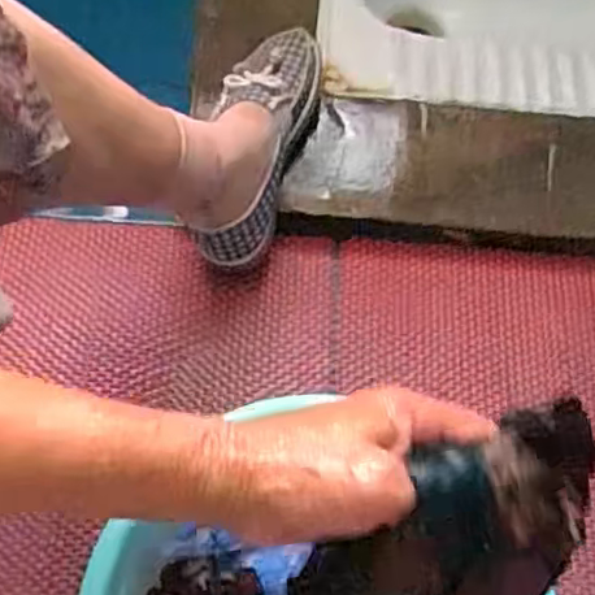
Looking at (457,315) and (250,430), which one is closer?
(250,430)

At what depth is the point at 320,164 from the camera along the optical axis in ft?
2.54

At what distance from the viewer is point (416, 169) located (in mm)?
779

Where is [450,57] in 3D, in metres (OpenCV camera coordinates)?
(0.159, -0.250, 0.818)

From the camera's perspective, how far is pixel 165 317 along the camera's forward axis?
2.614ft

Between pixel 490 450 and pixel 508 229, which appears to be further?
pixel 508 229

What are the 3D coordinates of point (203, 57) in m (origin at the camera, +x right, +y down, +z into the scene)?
(-0.106, -0.270, 0.881)

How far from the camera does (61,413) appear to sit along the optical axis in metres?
0.31

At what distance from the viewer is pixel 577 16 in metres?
0.92

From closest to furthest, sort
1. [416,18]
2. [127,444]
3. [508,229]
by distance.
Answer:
[127,444] < [508,229] < [416,18]

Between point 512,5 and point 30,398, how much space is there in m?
0.83

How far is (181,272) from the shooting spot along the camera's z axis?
2.577 feet

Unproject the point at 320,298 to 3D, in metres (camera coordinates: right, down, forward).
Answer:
(0.023, 0.001, 0.781)

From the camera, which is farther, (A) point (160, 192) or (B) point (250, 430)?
(A) point (160, 192)

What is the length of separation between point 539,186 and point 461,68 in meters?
0.15

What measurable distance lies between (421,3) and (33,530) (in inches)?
29.31

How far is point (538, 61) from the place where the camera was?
31.09 inches

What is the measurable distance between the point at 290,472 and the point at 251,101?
0.47 m

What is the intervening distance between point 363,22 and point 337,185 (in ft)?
0.66

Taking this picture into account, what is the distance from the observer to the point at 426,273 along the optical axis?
0.77m

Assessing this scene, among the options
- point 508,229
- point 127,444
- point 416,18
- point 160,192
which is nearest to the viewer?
point 127,444

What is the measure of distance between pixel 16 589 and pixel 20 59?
0.45 metres

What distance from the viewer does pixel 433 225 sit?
75.8cm
